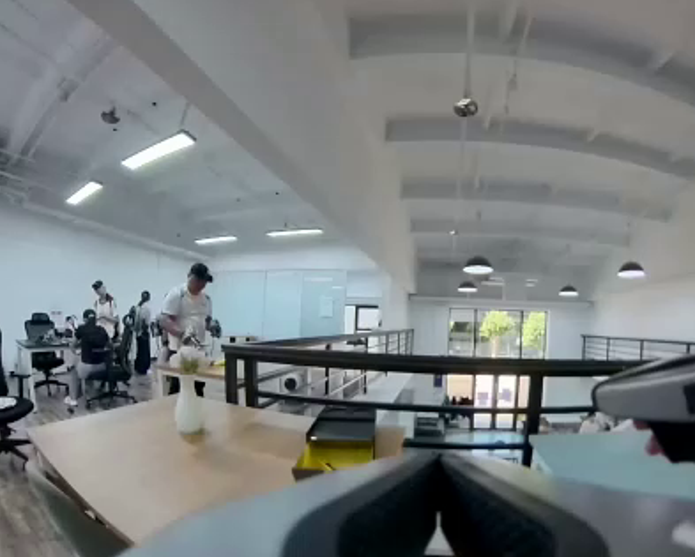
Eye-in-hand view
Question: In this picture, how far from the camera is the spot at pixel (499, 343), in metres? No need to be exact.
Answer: 5.3 metres

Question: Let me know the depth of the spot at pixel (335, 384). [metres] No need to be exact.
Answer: 3.0 metres

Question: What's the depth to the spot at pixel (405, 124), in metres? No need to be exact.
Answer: 3.5 metres

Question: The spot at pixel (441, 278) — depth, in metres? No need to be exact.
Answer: 6.1 metres

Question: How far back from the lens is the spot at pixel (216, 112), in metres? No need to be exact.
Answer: 1.3 metres

